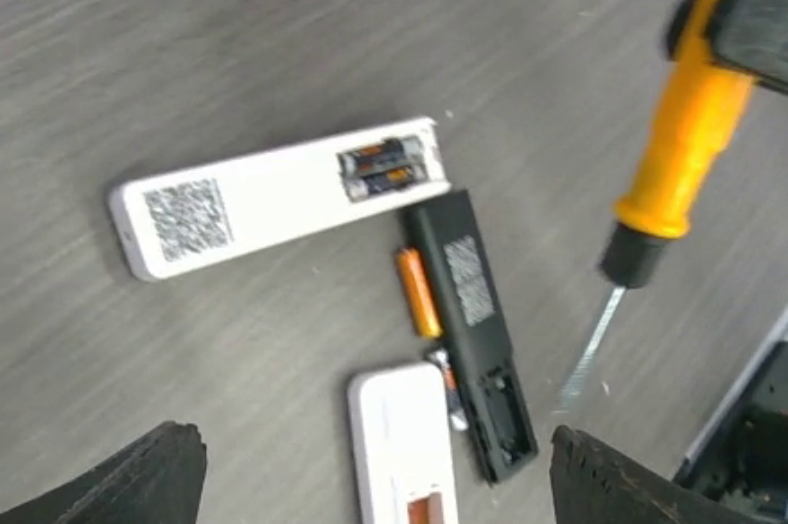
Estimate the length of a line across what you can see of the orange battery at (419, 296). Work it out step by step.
True span ≈ 4.4 cm
Edge pixels: (406, 250), (431, 338)
Span in pixels = √((431 - 406)² + (338 - 250)²) = 91 px
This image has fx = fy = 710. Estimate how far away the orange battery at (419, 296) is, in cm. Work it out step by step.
Distance from the camera = focal length × true span / span in pixels = 710 × 4.4 / 91 = 34.3 cm
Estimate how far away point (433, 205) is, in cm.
33.3
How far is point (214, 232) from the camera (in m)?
0.26
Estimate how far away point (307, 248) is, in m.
0.31
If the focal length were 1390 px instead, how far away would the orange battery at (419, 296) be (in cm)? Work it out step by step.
Distance from the camera = focal length × true span / span in pixels = 1390 × 4.4 / 91 = 67.2 cm
